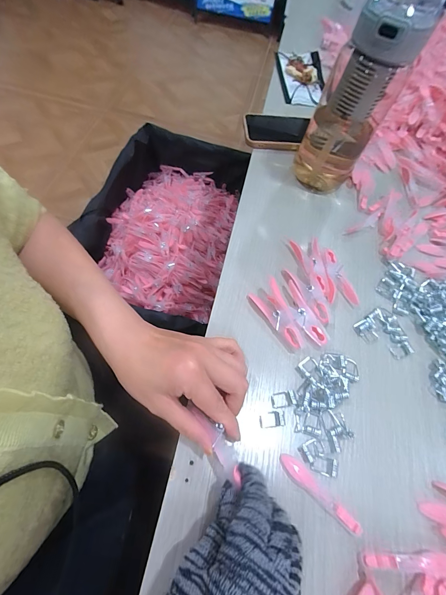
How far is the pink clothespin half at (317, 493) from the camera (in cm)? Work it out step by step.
Edge pixels: (280, 455), (360, 535)
Physical size ≈ 9.6 cm
Apparent size = √((360 - 280)² + (535 - 455)²) = 113 px
Focal length ≈ 290 px
Distance from the camera = focal length · physical size / apparent size = 290 · 9.6 / 113 = 24.6 cm
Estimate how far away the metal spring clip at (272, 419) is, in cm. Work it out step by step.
Edge pixels: (259, 419), (285, 419)
Physical size ≈ 2.4 cm
Apparent size = 285 - 259 = 26 px
Distance from the camera = focal length · physical size / apparent size = 290 · 2.4 / 26 = 26.8 cm
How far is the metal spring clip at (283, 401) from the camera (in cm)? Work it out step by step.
Edge pixels: (270, 399), (296, 399)
Physical size ≈ 2.5 cm
Apparent size = 296 - 270 = 26 px
Distance from the camera = focal length · physical size / apparent size = 290 · 2.5 / 26 = 27.9 cm
